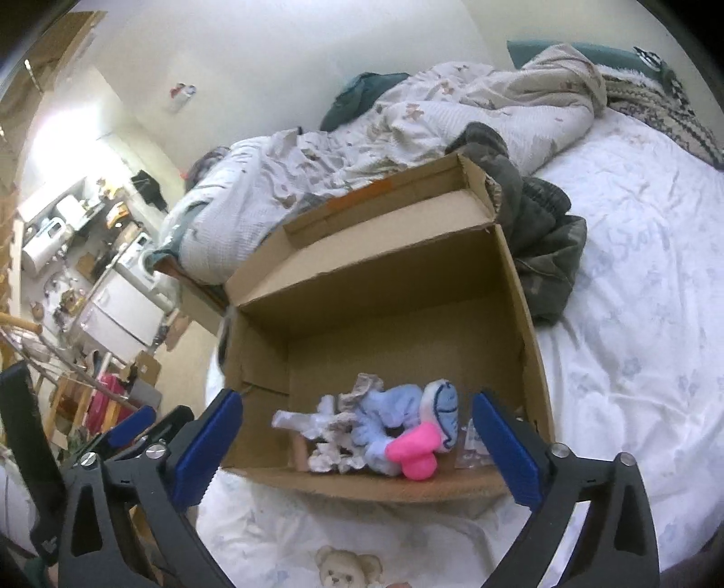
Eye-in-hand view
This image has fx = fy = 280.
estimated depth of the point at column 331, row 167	30.9 in
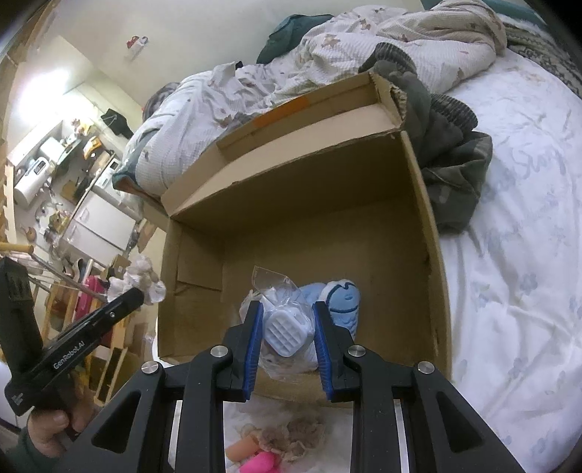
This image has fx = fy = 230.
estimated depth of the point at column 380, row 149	6.4 in
